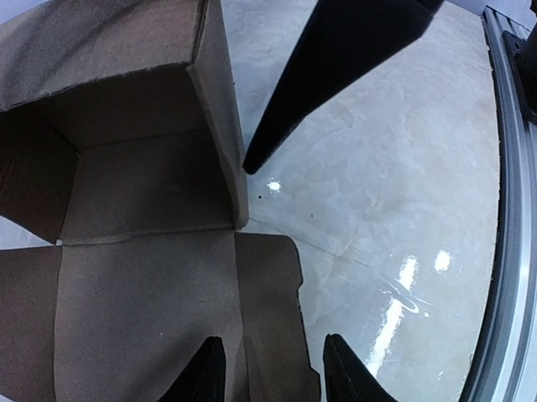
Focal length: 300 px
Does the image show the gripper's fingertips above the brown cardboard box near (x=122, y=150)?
No.

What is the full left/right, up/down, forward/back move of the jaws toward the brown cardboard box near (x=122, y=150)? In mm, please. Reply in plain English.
The fingertips need to go 89 mm to the left, 44 mm up and 96 mm forward.

